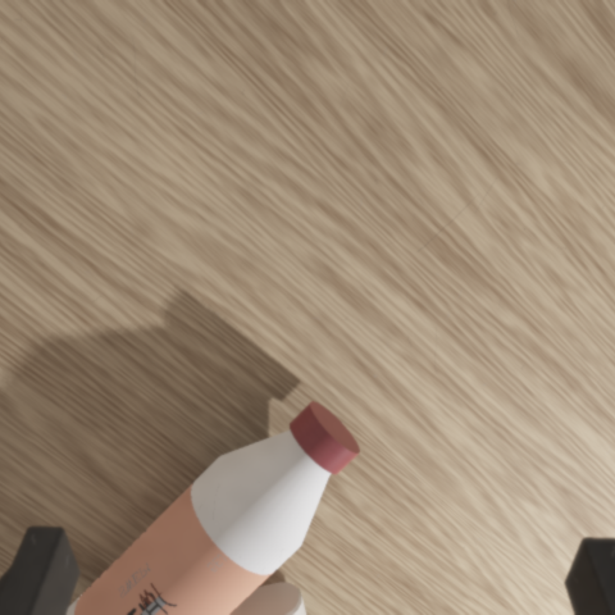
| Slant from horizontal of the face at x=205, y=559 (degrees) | 20 |
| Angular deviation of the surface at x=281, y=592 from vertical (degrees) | 0 |
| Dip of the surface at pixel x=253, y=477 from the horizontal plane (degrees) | 53 |
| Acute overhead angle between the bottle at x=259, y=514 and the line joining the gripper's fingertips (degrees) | 46 |
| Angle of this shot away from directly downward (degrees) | 17 |
